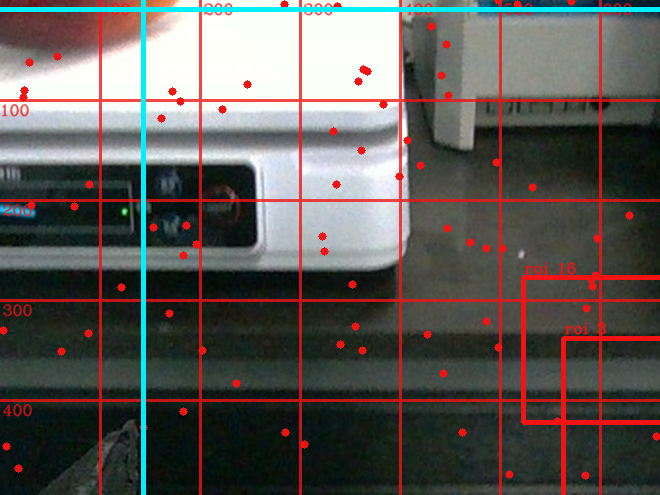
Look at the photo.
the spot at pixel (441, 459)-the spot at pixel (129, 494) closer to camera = The spot at pixel (129, 494)
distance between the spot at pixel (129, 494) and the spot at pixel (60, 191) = 24.6 centimetres
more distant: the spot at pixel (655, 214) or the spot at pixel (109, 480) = The spot at pixel (655, 214)
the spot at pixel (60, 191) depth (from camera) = 32.4 centimetres
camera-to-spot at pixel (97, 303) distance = 34.9 centimetres
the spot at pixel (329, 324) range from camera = 33.1 centimetres
